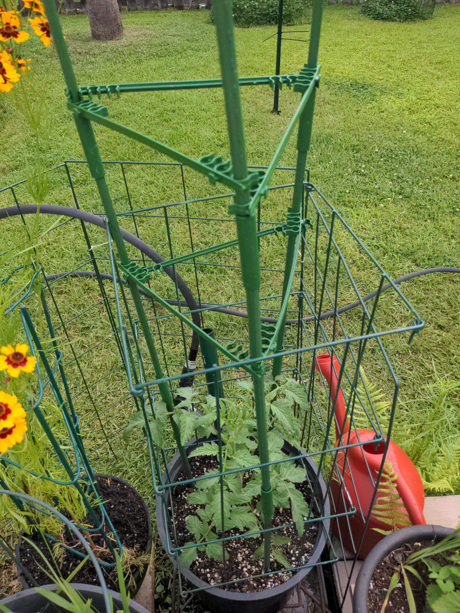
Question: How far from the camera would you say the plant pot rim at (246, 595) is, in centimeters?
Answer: 94.6 cm or so.

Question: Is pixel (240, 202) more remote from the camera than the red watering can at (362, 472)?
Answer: No

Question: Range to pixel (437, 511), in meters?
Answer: Maybe 1.160 m.

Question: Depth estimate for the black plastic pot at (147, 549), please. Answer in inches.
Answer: Its depth is about 42.2 in.

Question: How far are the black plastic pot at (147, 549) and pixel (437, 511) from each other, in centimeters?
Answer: The distance is about 57.7 cm.

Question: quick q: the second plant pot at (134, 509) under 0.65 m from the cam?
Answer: No

